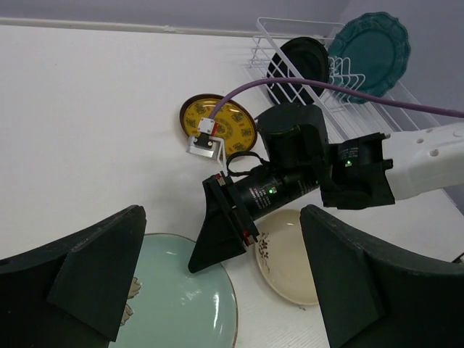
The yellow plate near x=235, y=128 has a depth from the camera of 54.9 centimeters.
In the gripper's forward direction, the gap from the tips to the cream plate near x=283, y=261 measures 9.3 centimeters.
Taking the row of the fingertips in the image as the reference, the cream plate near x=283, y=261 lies below it.
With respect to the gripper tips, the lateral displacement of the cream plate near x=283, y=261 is 8.2 centimeters to the right.
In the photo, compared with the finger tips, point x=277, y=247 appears lower.
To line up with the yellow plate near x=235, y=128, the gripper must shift right.
